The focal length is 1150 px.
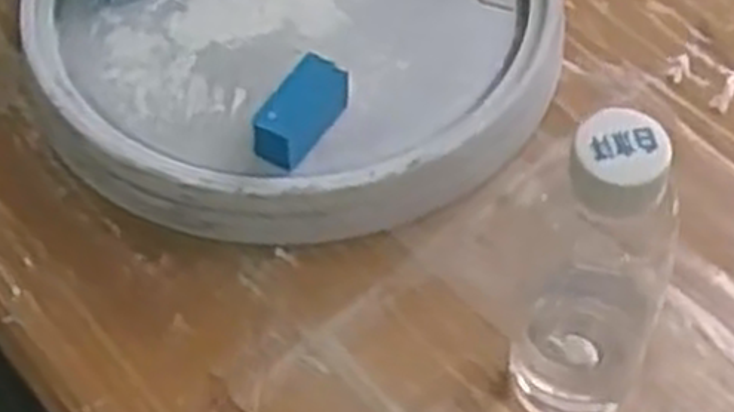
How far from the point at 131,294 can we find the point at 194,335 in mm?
38

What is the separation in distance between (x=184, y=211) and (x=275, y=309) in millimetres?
65

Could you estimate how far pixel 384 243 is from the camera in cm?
57.8

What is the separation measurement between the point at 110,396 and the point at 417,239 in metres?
0.17

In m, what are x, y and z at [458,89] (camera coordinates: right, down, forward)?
(0.049, -0.062, 0.613)

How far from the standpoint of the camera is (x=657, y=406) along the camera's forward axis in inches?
20.75

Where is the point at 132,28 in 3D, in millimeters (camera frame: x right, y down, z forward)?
(-131, -99, 637)

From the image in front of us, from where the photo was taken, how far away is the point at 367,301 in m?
0.56

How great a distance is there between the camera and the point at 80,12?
0.65 m

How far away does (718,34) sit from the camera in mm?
654

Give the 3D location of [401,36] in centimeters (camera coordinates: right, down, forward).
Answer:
(1.9, -9.5, 63.7)

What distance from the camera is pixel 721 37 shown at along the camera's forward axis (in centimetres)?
65.4

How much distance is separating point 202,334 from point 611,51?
281 mm

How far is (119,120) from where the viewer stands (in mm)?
597

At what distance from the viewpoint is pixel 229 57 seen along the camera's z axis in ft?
2.04

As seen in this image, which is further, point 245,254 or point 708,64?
point 708,64

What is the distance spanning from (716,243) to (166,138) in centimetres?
28.3

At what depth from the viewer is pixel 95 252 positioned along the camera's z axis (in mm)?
566

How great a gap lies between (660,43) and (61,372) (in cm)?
37.0
